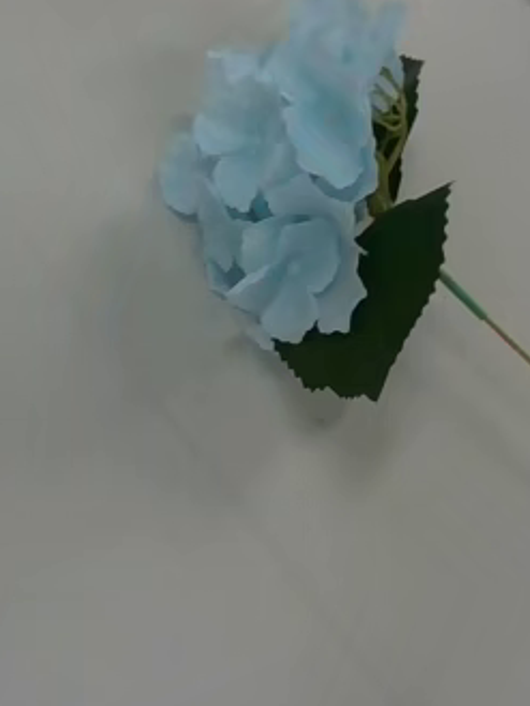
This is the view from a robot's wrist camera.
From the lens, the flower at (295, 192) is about 28.7 cm away.
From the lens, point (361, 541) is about 33.1 cm away.
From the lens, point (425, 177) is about 44.7 cm away.
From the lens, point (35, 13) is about 35.3 cm away.
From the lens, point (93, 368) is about 30.1 cm away.
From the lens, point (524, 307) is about 44.5 cm away.
